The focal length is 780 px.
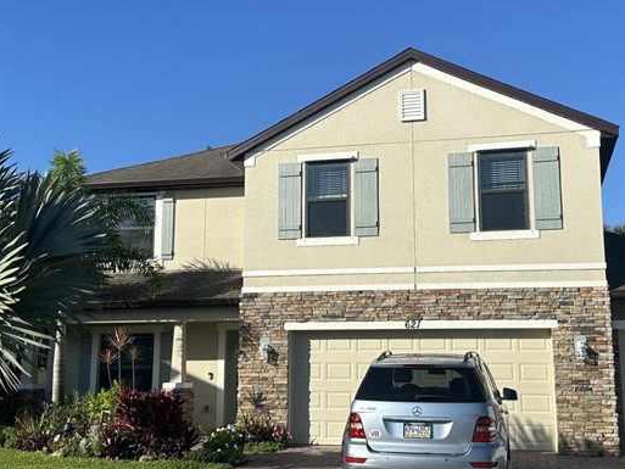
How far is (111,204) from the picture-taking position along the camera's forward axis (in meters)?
17.6

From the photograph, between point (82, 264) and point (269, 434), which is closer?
point (82, 264)

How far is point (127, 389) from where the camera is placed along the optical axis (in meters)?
14.0

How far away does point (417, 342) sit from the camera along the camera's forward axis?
15257 mm

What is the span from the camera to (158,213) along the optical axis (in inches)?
731

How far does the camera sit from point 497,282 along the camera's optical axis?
49.3 feet

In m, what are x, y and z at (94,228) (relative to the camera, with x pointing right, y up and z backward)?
(-2.97, 0.08, -10.66)

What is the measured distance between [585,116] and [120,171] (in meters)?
11.4

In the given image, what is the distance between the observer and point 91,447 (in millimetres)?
13621

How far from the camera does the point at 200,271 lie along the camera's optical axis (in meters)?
18.1

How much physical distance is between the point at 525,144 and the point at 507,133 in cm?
44

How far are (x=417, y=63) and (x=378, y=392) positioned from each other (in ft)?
29.5

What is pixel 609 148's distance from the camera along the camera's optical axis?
51.8 feet

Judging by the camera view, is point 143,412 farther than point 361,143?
No

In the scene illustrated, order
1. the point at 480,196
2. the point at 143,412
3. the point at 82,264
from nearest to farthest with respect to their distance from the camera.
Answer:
the point at 82,264, the point at 143,412, the point at 480,196

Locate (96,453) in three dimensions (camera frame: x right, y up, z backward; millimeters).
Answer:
(-3708, -3774, -13479)

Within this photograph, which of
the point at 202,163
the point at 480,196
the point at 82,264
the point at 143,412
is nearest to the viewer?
the point at 82,264

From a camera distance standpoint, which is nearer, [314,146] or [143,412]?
[143,412]

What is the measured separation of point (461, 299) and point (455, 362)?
19.1 feet

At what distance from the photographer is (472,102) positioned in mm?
15818

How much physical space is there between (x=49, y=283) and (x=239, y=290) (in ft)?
22.3

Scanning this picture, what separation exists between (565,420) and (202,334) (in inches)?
310

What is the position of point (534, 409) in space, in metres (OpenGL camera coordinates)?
(4.19, -3.31, -14.63)
